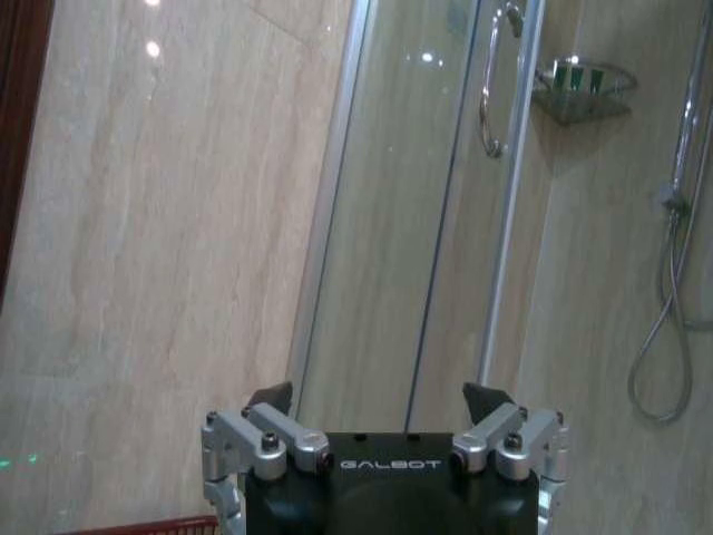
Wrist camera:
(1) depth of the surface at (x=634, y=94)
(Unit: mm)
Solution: 1098 millimetres
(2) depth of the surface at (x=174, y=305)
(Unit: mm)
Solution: 705 millimetres
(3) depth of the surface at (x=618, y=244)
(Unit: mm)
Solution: 1070 millimetres
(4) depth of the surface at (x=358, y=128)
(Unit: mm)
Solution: 810 millimetres
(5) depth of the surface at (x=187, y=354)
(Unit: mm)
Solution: 726 millimetres
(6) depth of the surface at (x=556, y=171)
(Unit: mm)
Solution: 1272 millimetres
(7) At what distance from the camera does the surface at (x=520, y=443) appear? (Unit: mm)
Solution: 136 millimetres
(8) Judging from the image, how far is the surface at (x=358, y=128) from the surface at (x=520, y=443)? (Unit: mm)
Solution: 737 millimetres
